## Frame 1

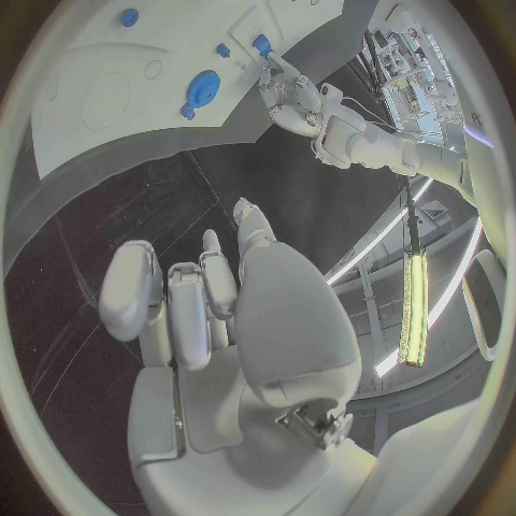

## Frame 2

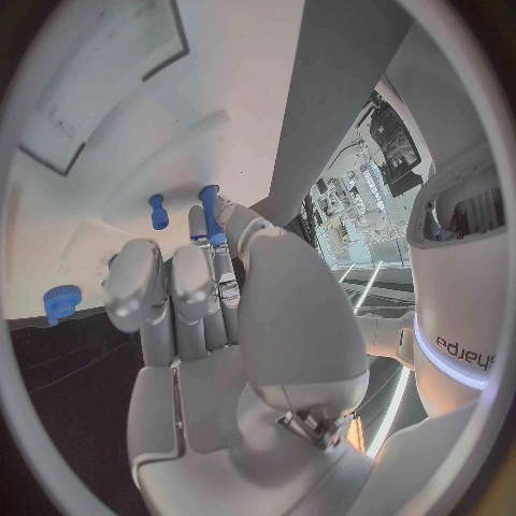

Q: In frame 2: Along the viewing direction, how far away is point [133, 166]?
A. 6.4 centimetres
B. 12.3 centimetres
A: A
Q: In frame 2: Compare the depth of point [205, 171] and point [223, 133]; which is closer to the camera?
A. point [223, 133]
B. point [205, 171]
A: A
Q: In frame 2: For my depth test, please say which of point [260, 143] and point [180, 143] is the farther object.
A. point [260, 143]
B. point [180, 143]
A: A
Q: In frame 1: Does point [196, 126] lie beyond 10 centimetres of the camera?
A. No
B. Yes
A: B
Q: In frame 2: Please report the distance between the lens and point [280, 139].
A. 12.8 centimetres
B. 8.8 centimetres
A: A
